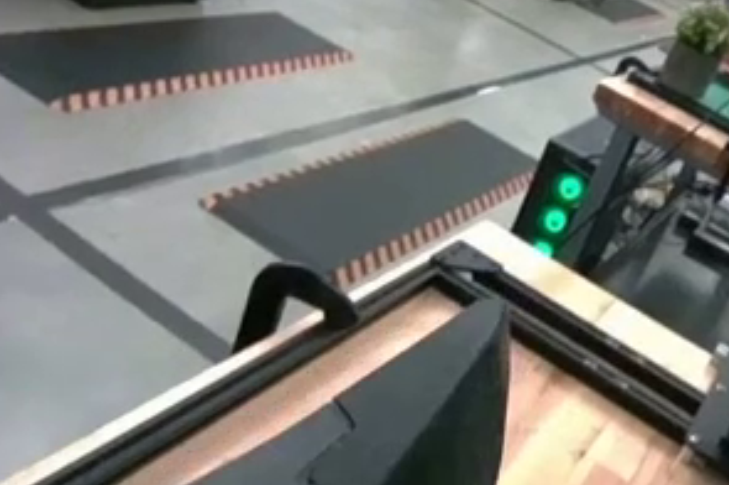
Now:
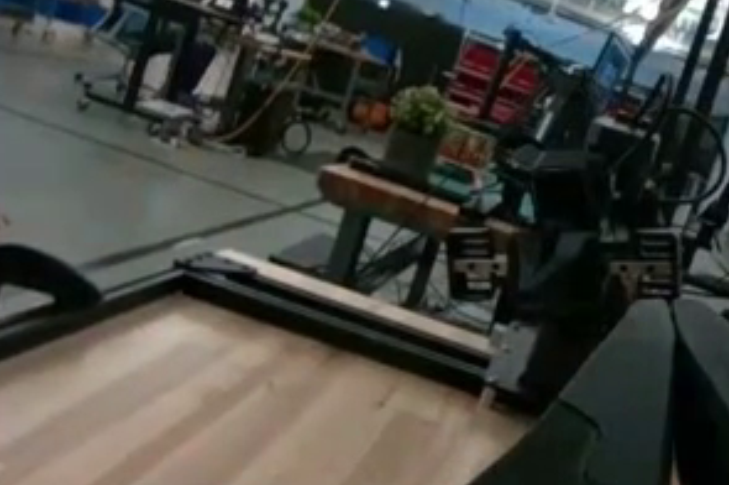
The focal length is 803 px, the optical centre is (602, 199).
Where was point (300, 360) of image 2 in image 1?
[521, 387]
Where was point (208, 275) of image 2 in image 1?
[457, 275]
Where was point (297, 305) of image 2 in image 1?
[530, 317]
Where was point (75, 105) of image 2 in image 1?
out of view
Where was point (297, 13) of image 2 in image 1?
out of view
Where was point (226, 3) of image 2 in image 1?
out of view
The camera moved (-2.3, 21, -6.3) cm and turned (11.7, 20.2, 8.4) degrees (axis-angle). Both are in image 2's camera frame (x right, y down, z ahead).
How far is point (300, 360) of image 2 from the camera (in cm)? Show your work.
In image 1: (521, 387)
Lens distortion: small
Corrected for the turn = (521, 387) rotated by (-11.7, -20.2, -8.4) degrees = (241, 639)
Parallax in y = 639 - 360 = 279 px
Pixels from centre = 639 - 199 = 440 px
Depth = (focal length · move down - pixels from centre · move ahead) / parallax = (803 · 21 - 440 · (-6.3)) / 279 = (16863 - (-2772)) / 279 = 19635 / 279 = 70.4 cm
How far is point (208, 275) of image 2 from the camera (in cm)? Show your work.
In image 1: (457, 275)
Lens distortion: small
Corrected for the turn = (457, 275) rotated by (-11.7, -20.2, -8.4) degrees = (144, 519)
Parallax in y = 519 - 275 = 244 px
Pixels from centre = 519 - 199 = 320 px
Depth = (focal length · move down - pixels from centre · move ahead) / parallax = (803 · 21 - 320 · (-6.3)) / 244 = (16863 - (-2016)) / 244 = 18879 / 244 = 77.4 cm
